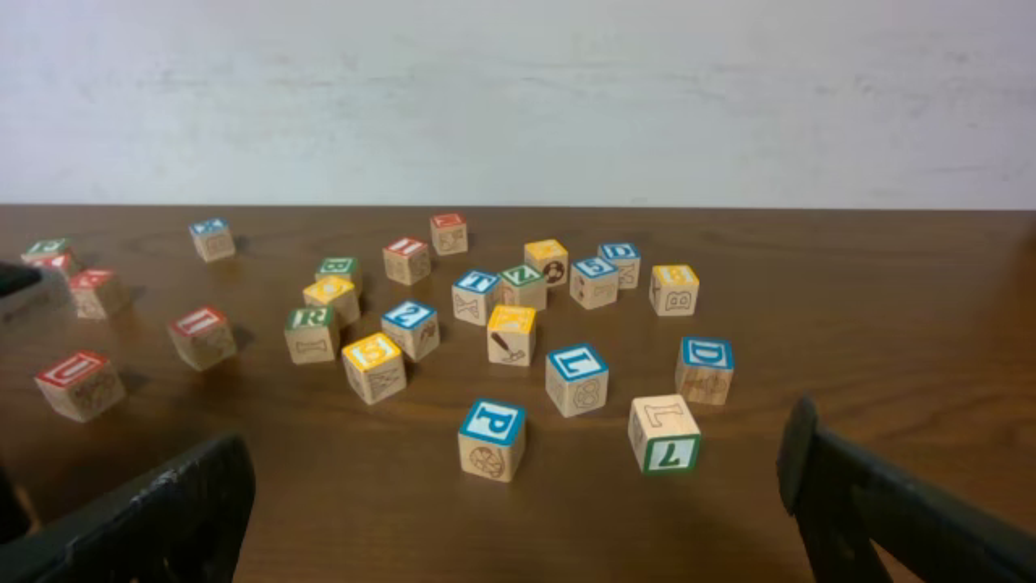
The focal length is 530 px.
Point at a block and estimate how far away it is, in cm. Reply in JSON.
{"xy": [491, 438], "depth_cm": 28.0}
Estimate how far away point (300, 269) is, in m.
0.505
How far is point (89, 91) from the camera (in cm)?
57.8
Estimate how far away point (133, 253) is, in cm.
54.1
